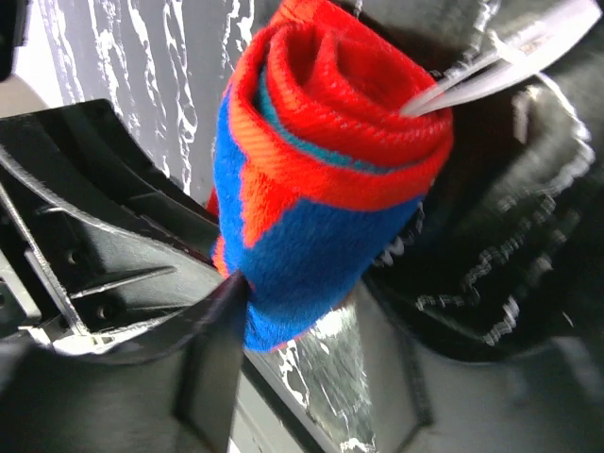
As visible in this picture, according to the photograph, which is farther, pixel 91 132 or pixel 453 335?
pixel 91 132

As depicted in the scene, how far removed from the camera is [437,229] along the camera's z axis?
0.390 ft

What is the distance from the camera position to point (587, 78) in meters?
0.08

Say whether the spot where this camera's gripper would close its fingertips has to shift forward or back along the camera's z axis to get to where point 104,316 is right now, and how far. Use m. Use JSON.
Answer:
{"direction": "forward", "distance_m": 0.020}

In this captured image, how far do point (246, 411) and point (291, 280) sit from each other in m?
0.24

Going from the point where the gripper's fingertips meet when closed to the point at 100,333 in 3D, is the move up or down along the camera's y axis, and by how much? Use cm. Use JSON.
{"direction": "down", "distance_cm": 2.8}

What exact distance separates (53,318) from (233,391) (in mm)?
105

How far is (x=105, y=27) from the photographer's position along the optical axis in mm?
292

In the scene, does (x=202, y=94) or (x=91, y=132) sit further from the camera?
(x=202, y=94)

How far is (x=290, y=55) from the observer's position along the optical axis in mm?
93

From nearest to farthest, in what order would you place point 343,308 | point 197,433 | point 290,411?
point 197,433 < point 343,308 < point 290,411

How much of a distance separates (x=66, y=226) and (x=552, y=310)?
180 mm

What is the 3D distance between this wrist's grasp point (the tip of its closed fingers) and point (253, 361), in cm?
15.1

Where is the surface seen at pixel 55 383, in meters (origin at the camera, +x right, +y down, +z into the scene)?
(-0.027, 0.016, 0.039)

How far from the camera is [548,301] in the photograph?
99mm

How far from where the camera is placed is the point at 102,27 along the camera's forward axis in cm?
29.8

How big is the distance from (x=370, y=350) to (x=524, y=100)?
0.08 metres

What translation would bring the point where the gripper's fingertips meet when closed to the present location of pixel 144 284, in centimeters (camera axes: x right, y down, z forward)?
(-7.0, 0.5, 1.5)

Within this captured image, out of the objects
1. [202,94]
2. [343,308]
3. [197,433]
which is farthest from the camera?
[202,94]

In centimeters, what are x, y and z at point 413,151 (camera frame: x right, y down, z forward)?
(2.6, -1.9, 8.9)

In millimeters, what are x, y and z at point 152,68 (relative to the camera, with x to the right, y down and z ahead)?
(-104, -110, 248)

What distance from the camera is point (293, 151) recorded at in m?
0.09

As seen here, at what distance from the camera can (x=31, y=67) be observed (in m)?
0.50

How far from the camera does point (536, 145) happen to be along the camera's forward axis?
0.09m

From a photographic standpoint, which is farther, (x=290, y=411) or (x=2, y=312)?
(x=290, y=411)

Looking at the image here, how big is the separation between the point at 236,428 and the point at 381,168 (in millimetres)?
339

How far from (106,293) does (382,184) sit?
5.63 inches
